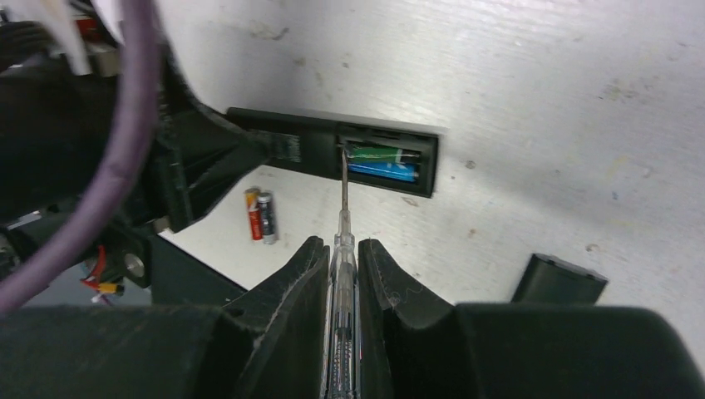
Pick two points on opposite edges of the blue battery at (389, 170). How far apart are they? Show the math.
Real size ≈ 4.4 cm
Edge pixels: (348, 168), (417, 173)
Size in the image = √((417 - 348)² + (173 - 168)²) = 69 px
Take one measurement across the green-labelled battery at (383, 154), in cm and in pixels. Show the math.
Real size ≈ 4.4 cm
Edge pixels: (347, 153), (419, 155)
Size in the image = √((419 - 347)² + (155 - 153)²) = 72 px
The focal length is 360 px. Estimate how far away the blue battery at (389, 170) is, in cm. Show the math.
Depth = focal length · real size / size in the image = 360 · 4.4 / 69 = 23.0 cm
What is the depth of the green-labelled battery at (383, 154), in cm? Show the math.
Depth = focal length · real size / size in the image = 360 · 4.4 / 72 = 22.0 cm
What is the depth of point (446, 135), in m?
0.21
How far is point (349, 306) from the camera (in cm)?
11.6
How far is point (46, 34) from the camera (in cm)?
13.6
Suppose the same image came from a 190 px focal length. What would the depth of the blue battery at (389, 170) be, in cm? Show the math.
Depth = focal length · real size / size in the image = 190 · 4.4 / 69 = 12.1 cm
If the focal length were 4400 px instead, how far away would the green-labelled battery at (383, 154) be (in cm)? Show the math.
Depth = focal length · real size / size in the image = 4400 · 4.4 / 72 = 268.9 cm
